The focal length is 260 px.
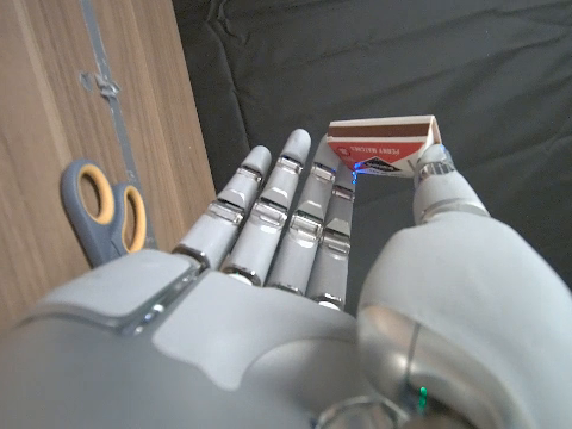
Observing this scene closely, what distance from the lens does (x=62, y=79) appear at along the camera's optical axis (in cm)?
23.7

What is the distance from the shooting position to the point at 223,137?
0.557 meters

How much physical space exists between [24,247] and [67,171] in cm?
6.1

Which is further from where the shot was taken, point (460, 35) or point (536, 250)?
point (536, 250)

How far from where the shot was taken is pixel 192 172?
46.3 centimetres

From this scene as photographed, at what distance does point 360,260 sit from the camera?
0.586 metres

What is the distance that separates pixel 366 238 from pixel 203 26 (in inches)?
20.04

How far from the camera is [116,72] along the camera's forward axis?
31.1cm

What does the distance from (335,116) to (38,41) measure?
43.9 cm

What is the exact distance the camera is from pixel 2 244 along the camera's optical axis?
16.7 centimetres

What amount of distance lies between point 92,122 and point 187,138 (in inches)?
8.68

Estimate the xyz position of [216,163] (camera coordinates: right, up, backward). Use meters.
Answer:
(-0.138, 0.094, -0.563)

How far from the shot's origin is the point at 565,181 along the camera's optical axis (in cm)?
56.1

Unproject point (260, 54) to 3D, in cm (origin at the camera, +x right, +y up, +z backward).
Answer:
(-4.6, 28.9, -53.9)

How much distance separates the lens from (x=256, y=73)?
0.543 metres

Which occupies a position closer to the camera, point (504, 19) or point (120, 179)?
point (120, 179)

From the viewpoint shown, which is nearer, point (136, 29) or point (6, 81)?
point (6, 81)

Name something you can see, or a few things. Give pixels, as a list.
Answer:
- matchbox (381, 142)
